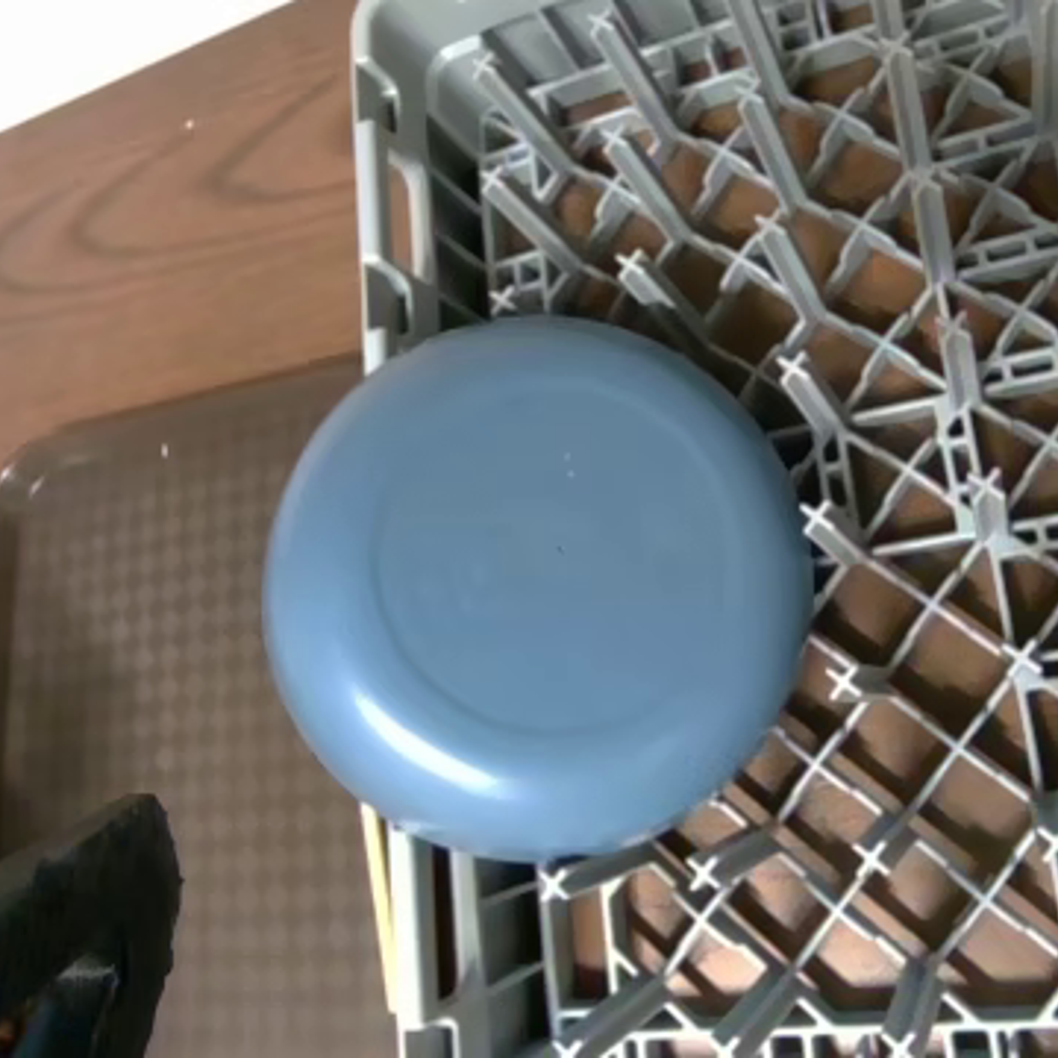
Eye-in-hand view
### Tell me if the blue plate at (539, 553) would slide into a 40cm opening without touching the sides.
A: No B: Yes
B

